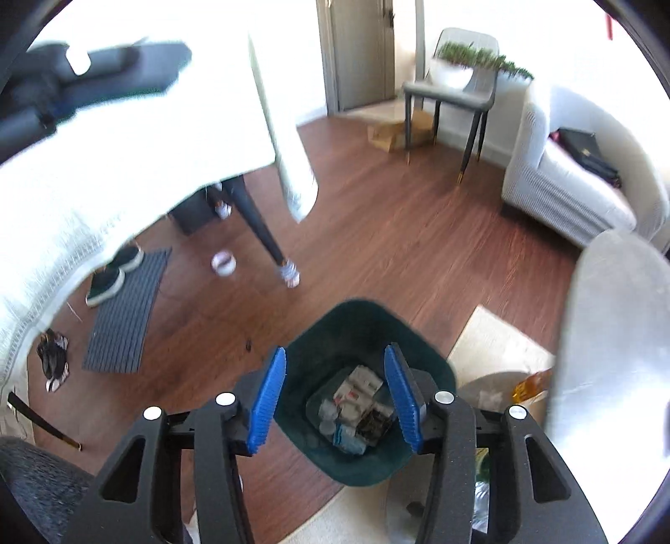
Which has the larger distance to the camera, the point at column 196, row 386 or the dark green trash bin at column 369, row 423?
The point at column 196, row 386
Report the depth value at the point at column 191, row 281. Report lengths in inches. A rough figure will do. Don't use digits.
Thirty-three inches
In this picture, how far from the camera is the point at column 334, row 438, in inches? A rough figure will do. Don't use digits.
Nineteen inches
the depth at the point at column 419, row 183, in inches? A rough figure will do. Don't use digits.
Forty-three inches
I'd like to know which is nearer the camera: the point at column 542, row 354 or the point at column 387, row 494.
The point at column 387, row 494
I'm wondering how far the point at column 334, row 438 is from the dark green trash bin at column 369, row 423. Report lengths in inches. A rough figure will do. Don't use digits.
Three inches
